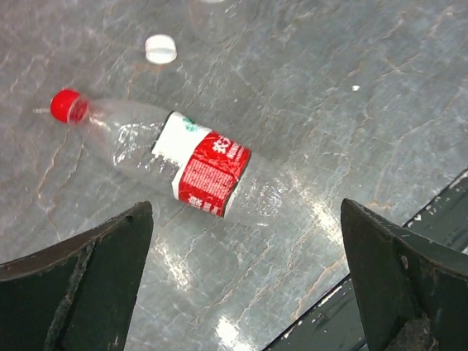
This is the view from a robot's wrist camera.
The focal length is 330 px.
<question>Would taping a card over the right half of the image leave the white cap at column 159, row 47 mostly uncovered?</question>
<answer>yes</answer>
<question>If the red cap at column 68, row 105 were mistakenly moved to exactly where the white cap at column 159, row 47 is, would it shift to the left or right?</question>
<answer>right</answer>
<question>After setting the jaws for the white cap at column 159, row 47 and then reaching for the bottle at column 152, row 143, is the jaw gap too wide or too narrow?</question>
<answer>too narrow</answer>
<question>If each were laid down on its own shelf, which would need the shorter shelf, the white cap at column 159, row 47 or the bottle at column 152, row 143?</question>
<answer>the white cap</answer>
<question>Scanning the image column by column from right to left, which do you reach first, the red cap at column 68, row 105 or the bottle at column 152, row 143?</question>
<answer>the bottle</answer>
